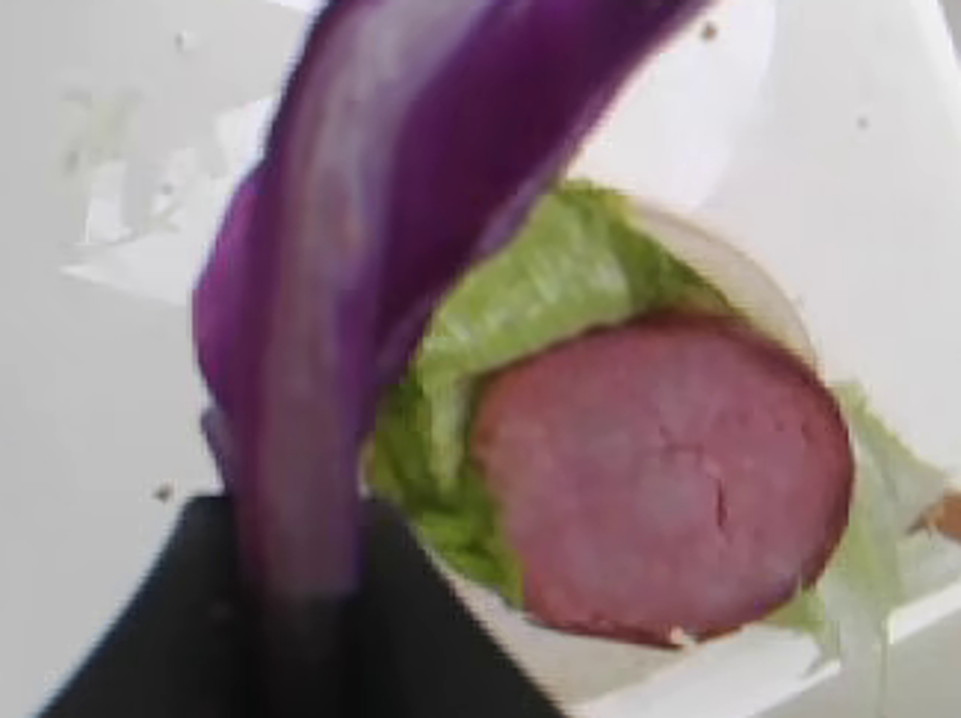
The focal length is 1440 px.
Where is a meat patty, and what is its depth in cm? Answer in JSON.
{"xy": [666, 456], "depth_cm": 23.3}
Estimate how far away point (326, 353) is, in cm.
9.4
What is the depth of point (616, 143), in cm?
24.7
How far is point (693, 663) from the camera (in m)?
0.280
